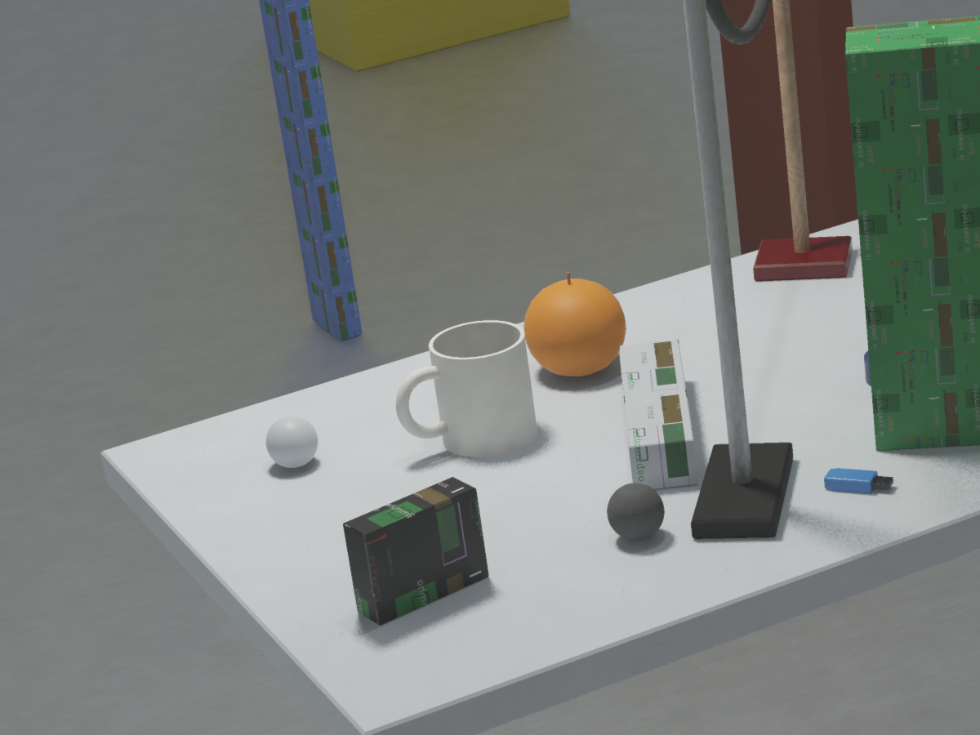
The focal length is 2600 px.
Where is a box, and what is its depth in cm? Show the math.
Location: (657, 415)
Edge pixels: (626, 419), (688, 411)
Size in the image = √((688 - 626)² + (419 - 411)²) = 63 px
Actual size ≈ 4.6 cm
Depth = focal length × actual size / size in the image = 2600 × 4.6 / 63 = 189.8 cm
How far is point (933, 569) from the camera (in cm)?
295.2
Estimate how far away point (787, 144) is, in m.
2.179
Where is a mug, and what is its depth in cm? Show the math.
Location: (476, 389)
Edge pixels: (396, 400), (530, 382)
Size in the image = √((530 - 396)² + (400 - 382)²) = 135 px
Actual size ≈ 10.2 cm
Depth = focal length × actual size / size in the image = 2600 × 10.2 / 135 = 196.4 cm
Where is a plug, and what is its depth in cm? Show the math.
Location: (856, 480)
Edge pixels: (824, 478), (891, 483)
Size in the image = √((891 - 824)² + (483 - 478)²) = 67 px
Actual size ≈ 4.7 cm
Depth = focal length × actual size / size in the image = 2600 × 4.7 / 67 = 182.4 cm
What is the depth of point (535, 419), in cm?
198.0
